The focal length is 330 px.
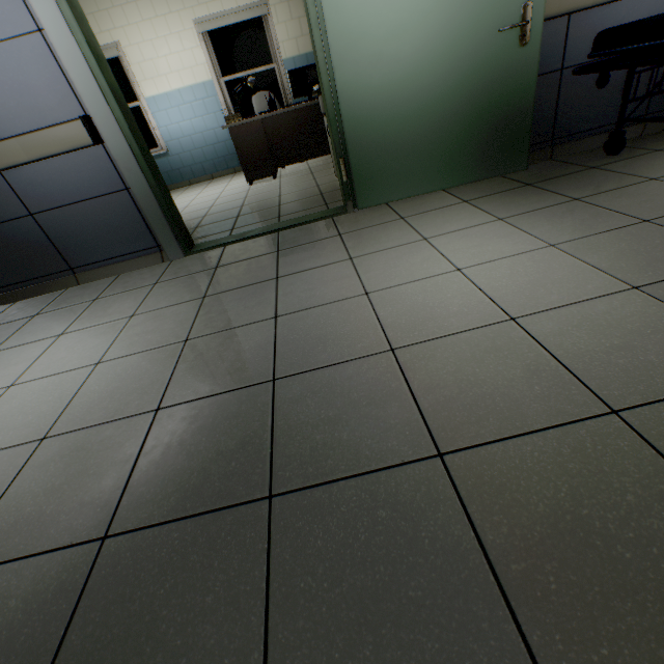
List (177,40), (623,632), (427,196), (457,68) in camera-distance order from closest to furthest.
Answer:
1. (623,632)
2. (457,68)
3. (427,196)
4. (177,40)

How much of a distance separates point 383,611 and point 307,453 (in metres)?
0.44

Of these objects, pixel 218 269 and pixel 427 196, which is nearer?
pixel 218 269

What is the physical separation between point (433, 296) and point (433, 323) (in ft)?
0.73

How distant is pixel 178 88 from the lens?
626 centimetres

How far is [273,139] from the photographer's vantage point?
5.07m

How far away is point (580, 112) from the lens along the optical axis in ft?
9.12

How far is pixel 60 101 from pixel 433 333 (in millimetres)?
2995

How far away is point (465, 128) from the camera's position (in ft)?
8.43

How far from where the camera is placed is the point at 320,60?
2.38m

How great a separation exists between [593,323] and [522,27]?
2.28 metres

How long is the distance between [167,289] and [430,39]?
2534mm

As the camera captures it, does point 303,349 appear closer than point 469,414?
No

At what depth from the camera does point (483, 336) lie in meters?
1.30

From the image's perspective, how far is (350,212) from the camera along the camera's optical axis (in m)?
2.98

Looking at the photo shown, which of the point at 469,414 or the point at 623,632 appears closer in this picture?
the point at 623,632

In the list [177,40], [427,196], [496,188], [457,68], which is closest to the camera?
[457,68]

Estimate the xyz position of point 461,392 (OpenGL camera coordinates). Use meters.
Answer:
(0.43, -0.20, -1.10)

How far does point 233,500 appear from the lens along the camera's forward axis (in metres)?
0.97

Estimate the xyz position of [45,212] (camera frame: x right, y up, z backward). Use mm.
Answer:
(-2336, 976, -2703)

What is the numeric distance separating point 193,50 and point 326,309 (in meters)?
6.99

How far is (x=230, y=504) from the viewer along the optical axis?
0.96 meters

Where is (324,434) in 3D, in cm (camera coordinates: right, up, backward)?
(-3, -34, -109)
